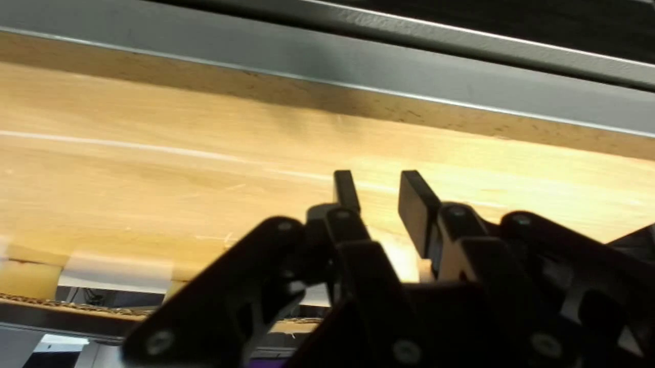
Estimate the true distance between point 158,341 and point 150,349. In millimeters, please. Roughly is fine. 2 mm.
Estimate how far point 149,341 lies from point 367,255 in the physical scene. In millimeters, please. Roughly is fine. 51 mm.
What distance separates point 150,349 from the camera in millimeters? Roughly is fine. 75 mm.
